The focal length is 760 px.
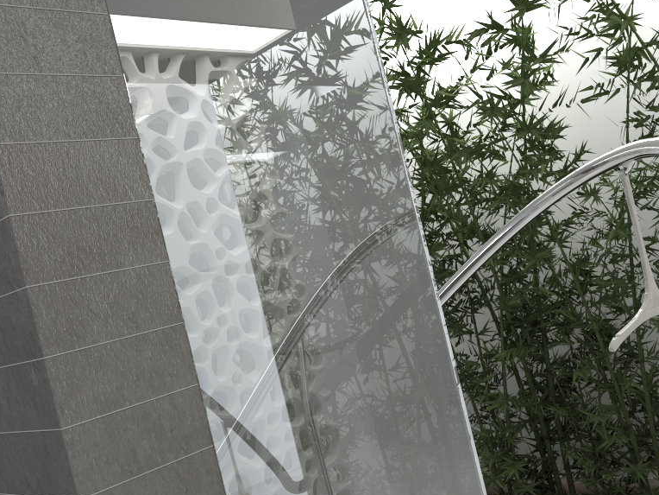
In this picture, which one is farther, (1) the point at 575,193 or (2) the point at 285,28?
(1) the point at 575,193

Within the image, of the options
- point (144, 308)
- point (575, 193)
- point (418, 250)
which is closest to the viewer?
point (144, 308)

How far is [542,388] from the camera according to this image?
490cm

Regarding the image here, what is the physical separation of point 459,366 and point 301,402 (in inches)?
128

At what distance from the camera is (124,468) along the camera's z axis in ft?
4.77

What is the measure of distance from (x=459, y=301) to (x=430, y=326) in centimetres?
290

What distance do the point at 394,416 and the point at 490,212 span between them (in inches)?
99.8

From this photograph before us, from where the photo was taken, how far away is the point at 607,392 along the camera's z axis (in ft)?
16.5

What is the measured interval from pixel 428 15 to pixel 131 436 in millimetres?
4726

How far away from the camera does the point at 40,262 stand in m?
1.42

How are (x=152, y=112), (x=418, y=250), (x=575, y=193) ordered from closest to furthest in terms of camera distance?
(x=152, y=112) < (x=418, y=250) < (x=575, y=193)

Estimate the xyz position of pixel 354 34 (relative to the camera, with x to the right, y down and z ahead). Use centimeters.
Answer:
(7, -61, 220)

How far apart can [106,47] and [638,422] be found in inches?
173

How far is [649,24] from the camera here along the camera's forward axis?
4548 millimetres

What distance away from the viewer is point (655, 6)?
451cm

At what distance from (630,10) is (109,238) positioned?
4.06m

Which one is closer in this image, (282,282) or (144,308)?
(144,308)

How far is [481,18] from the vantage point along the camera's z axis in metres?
5.30

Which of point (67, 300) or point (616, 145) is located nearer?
point (67, 300)

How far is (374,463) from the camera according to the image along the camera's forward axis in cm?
193

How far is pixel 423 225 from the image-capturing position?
497cm

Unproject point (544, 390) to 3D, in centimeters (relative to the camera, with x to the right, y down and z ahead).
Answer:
(138, 91, 485)

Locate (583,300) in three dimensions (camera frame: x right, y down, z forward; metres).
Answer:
(1.46, 0.30, 4.39)
